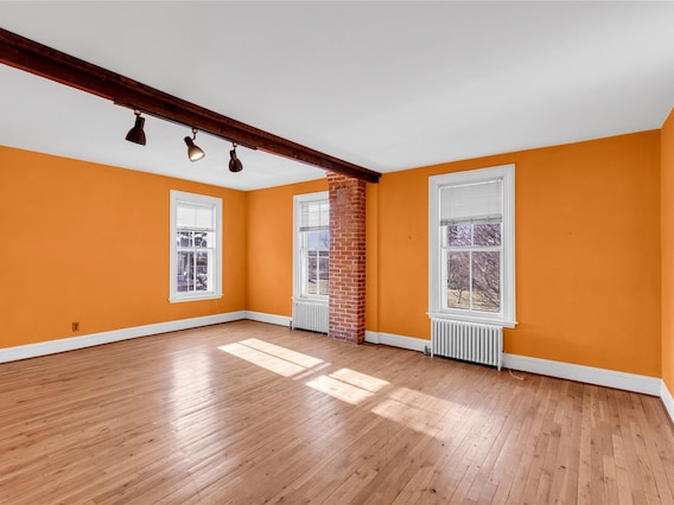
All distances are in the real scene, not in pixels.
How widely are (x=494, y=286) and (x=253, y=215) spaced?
4.84 meters

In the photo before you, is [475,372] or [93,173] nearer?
[475,372]

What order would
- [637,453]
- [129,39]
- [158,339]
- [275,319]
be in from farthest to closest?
[275,319]
[158,339]
[637,453]
[129,39]

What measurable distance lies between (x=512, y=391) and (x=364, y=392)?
155 cm

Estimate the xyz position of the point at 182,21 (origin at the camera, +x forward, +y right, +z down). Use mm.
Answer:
(1939, -883, -1313)

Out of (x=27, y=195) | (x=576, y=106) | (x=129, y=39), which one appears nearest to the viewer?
(x=129, y=39)

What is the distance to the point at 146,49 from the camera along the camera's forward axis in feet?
7.16

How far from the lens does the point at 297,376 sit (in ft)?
13.1

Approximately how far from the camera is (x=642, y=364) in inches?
147

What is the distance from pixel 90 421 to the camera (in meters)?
2.84

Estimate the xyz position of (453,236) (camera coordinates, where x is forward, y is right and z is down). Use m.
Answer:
(5.00, 1.65, -0.23)

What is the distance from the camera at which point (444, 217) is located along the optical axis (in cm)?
505

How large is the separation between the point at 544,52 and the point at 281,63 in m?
1.71

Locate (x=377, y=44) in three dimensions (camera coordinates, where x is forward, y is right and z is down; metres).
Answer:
(2.17, 0.25, -1.30)

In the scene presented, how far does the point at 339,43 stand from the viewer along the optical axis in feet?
7.07

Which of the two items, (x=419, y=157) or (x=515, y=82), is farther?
(x=419, y=157)

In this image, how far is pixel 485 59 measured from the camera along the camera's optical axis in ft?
7.73

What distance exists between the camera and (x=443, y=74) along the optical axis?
254cm

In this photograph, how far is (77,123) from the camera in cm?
349

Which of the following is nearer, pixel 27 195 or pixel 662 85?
pixel 662 85

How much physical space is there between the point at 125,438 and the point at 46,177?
13.0ft

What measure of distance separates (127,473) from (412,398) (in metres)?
2.45

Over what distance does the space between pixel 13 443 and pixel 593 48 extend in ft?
15.9
